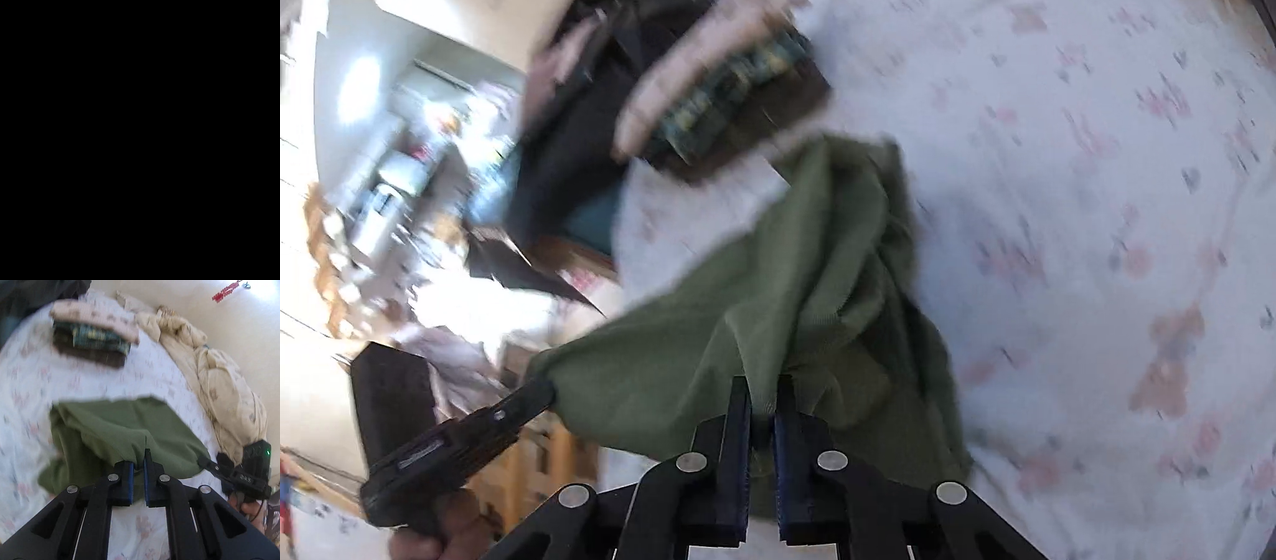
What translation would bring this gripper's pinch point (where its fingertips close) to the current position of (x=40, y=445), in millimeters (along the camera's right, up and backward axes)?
(-192, -18, -73)

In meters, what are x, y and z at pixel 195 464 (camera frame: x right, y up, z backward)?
(0.097, -0.076, -0.206)

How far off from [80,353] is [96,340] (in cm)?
6.4

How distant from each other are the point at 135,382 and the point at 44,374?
1.013ft

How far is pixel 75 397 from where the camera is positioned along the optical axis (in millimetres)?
299

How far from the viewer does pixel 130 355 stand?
1.677 feet

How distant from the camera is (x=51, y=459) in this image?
209 mm

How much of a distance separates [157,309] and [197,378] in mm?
1019

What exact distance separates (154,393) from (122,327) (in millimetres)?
267

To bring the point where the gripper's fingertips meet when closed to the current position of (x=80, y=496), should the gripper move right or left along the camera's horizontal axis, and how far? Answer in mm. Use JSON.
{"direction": "left", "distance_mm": 33}

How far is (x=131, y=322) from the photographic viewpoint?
39.6 centimetres

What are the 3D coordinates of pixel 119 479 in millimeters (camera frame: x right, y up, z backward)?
(-14, -41, -83)

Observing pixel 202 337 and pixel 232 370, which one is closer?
pixel 232 370

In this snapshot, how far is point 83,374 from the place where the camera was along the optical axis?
34.3 cm

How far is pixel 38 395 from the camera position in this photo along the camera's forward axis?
0.236 meters

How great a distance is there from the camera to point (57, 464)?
193 mm

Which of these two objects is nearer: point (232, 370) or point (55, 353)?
point (55, 353)

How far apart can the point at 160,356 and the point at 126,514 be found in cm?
74.8

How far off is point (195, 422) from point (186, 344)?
624 mm

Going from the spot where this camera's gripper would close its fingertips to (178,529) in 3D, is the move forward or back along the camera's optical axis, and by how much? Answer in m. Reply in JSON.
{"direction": "back", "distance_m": 0.088}

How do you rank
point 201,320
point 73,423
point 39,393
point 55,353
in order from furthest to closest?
point 201,320 → point 55,353 → point 39,393 → point 73,423

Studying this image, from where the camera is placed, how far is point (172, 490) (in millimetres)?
71

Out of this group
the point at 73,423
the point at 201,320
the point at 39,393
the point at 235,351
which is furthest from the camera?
the point at 201,320

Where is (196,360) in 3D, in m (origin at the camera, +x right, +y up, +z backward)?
(0.393, 0.408, -0.796)

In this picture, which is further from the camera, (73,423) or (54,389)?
(54,389)

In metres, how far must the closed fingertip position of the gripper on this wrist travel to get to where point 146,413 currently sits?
0.150

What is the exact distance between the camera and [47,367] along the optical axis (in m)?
0.274
